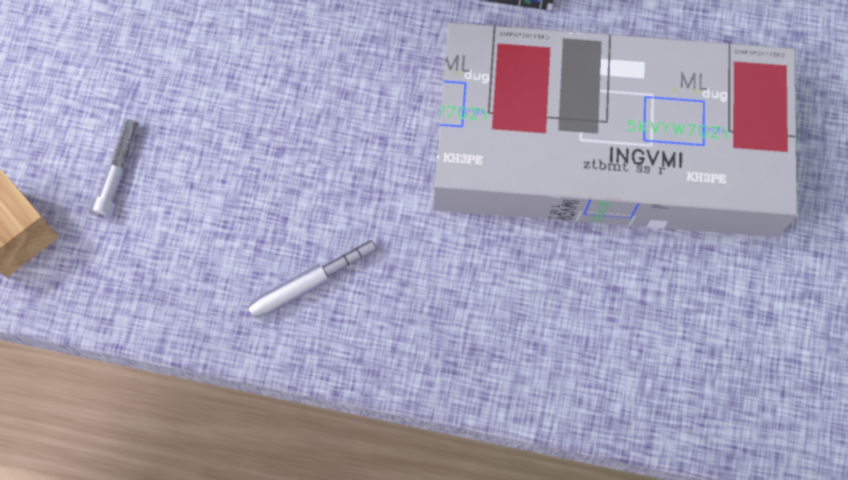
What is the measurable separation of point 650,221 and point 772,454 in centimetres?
13.0

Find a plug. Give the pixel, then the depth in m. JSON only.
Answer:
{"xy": [306, 281], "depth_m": 0.616}

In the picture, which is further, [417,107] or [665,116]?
[417,107]

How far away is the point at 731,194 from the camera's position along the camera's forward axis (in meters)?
0.604

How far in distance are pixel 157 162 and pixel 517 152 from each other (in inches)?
7.52

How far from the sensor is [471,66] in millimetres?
623

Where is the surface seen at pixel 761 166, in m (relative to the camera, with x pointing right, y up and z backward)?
(0.168, 0.037, -0.608)

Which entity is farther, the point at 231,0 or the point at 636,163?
the point at 231,0

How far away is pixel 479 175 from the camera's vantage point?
1.986 ft

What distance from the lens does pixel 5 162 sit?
0.644m

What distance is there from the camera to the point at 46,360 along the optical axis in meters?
1.349

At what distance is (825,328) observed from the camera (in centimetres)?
62.2

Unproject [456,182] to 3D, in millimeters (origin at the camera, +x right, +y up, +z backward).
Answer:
(16, 28, -604)

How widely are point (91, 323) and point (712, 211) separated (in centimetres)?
31.7

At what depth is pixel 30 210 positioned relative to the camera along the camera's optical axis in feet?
1.973

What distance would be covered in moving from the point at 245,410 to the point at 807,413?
82.8 cm

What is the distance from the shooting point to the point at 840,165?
0.649 metres
